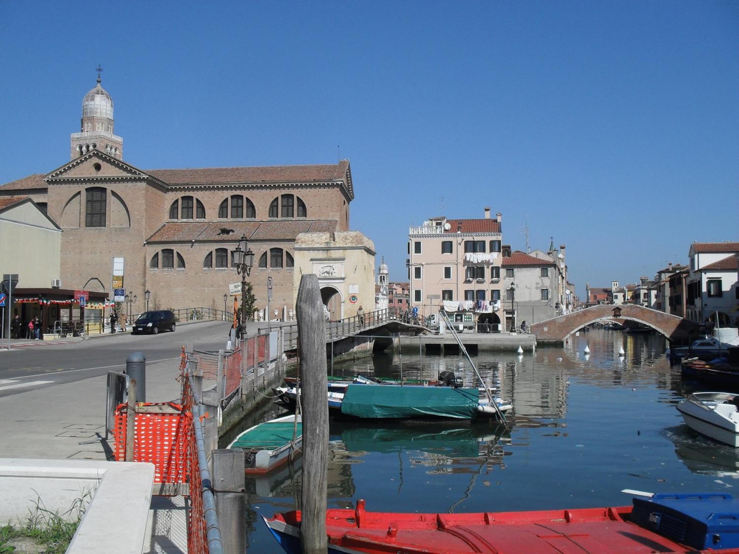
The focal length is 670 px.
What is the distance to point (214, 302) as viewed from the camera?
5181 cm

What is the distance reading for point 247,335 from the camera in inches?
1152

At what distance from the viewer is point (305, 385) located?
7148 mm

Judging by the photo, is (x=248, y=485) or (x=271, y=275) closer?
(x=248, y=485)

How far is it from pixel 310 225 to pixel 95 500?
48.6 m

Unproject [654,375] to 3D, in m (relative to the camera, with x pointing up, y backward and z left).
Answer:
(-5.09, -34.59, -14.73)

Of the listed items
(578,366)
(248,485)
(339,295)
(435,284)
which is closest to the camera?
(248,485)

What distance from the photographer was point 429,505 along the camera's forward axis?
1205 centimetres

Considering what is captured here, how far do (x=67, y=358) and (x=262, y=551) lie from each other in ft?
59.2

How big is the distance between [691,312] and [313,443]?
2675 inches

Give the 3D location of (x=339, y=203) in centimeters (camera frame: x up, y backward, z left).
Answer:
(604, -5478, 250)

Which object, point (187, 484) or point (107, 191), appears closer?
point (187, 484)

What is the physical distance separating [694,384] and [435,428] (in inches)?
635

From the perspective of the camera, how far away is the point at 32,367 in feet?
68.9

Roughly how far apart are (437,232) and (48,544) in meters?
58.5

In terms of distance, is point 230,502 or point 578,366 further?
point 578,366

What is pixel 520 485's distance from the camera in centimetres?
1327

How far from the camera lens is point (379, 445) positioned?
17.4m

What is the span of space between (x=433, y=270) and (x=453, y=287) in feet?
8.13

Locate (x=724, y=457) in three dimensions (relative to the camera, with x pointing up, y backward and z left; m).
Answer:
(-4.31, -15.96, -8.47)

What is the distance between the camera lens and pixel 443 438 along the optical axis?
18.3m

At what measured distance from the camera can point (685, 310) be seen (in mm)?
69688

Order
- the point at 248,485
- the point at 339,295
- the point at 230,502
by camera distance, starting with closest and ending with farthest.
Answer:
the point at 230,502
the point at 248,485
the point at 339,295
